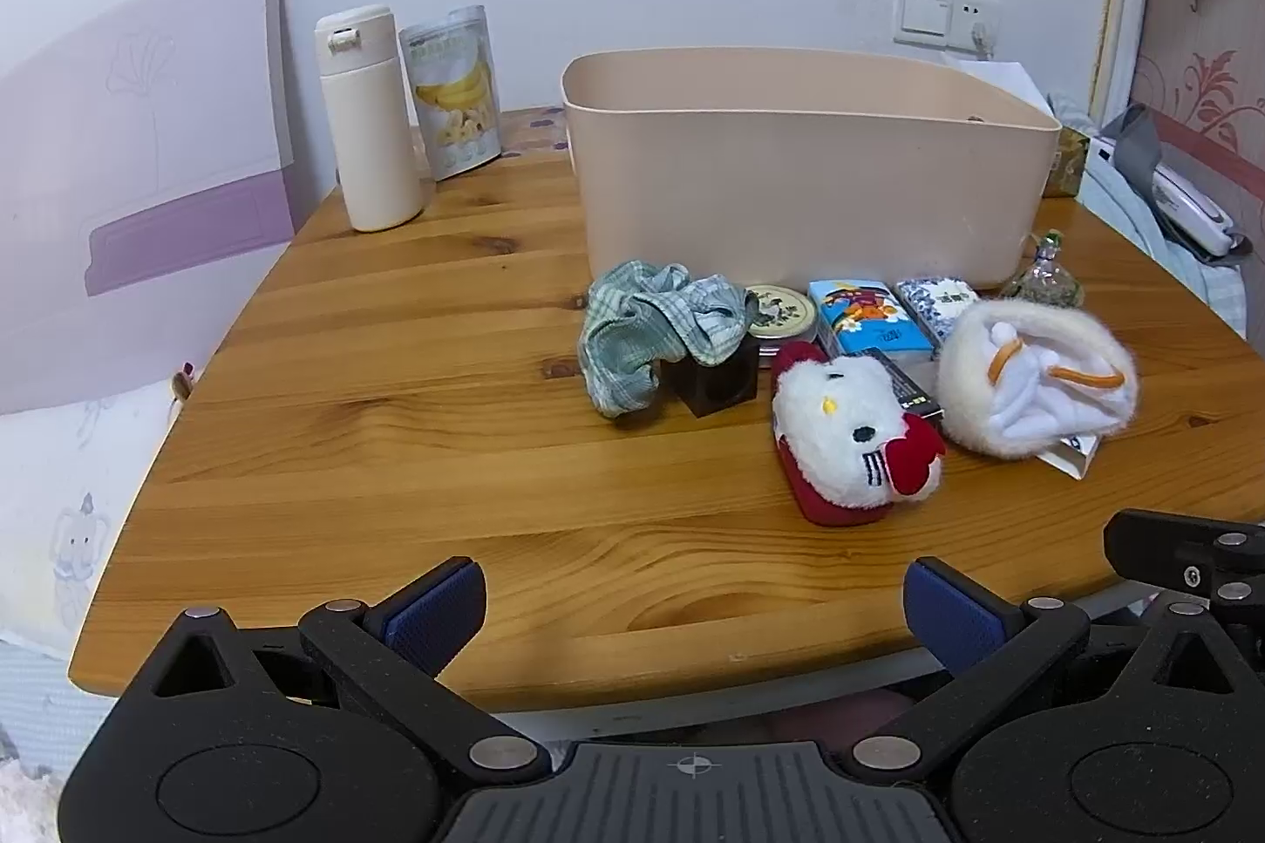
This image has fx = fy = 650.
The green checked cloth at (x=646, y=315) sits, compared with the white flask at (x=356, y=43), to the right in the photo.
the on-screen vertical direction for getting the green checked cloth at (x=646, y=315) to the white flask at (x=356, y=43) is up
